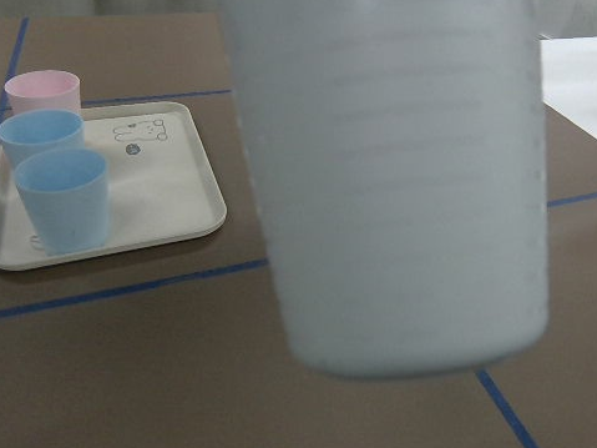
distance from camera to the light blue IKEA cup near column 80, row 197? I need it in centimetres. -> around 52 centimetres
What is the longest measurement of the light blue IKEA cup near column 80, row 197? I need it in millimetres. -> around 100 millimetres
